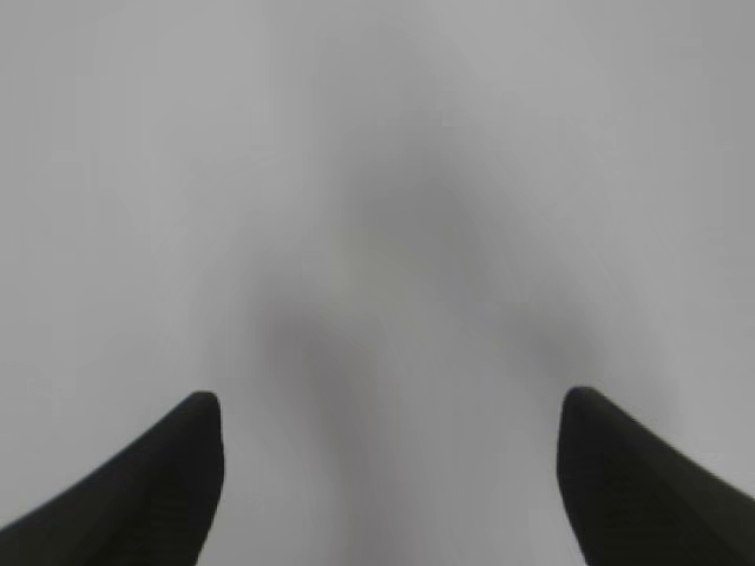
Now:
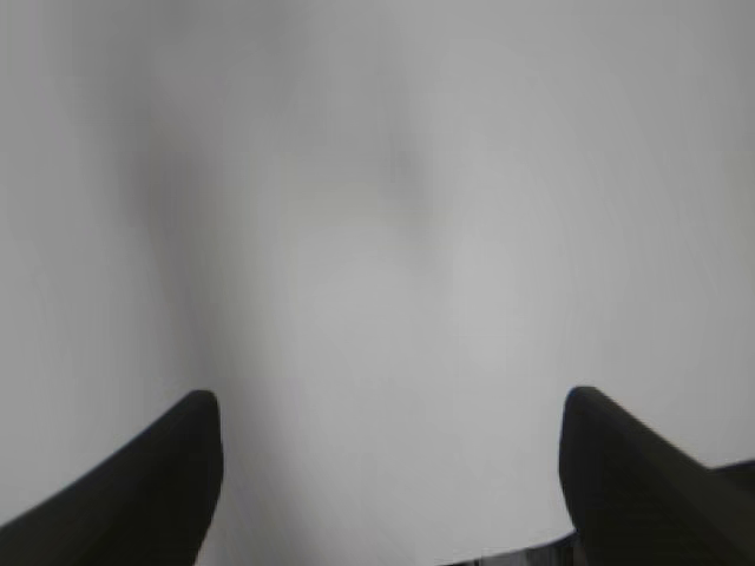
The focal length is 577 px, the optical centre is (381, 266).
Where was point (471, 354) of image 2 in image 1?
out of view
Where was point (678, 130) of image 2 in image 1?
out of view
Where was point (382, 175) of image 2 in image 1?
out of view
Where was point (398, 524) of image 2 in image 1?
out of view
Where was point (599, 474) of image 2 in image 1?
on the gripper
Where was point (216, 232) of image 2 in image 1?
out of view
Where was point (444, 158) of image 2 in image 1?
out of view
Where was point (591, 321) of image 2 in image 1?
out of view
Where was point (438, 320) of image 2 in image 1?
out of view
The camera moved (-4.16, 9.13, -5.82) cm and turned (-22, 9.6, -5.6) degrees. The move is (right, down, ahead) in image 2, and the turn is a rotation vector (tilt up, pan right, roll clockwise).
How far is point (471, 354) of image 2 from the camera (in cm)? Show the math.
In image 1: out of view, so can't triangulate
Estimated depth ~ 30.5 cm
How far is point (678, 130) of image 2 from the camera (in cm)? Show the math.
In image 1: out of view, so can't triangulate
Estimated depth ~ 27.5 cm
